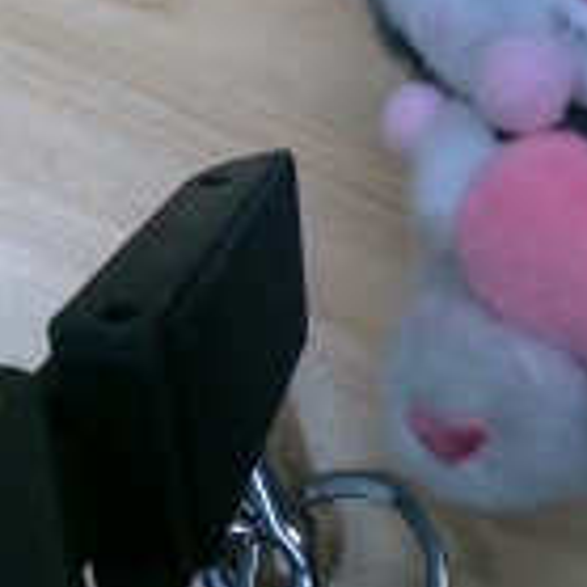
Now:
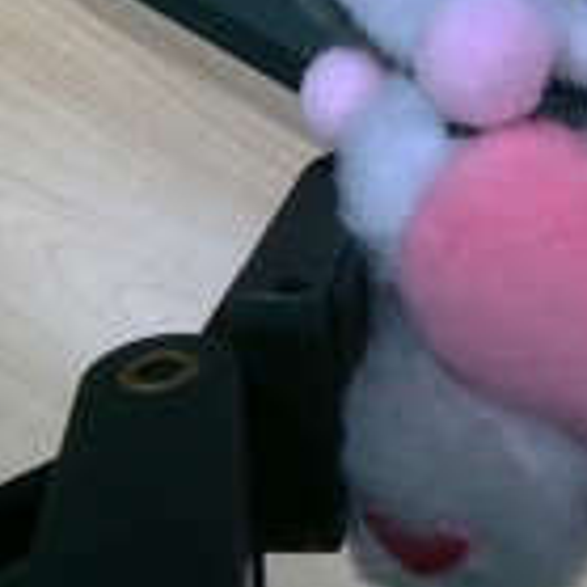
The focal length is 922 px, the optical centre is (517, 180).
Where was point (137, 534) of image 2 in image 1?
on the gripper
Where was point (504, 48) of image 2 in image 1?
moved
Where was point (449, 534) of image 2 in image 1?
moved
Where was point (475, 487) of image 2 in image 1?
moved
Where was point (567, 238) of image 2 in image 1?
moved
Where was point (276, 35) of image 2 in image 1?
out of view
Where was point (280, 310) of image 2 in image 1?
on the gripper
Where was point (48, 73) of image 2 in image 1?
out of view
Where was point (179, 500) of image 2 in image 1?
on the gripper
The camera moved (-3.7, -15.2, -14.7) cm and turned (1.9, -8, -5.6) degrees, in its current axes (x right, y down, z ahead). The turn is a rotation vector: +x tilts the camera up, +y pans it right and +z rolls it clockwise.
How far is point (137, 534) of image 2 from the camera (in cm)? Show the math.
In image 1: it moves with the camera, so can't triangulate
Estimated depth ≈ 5.2 cm
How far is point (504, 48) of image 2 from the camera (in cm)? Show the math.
In image 1: it moved, so can't triangulate
Estimated depth ≈ 6.9 cm
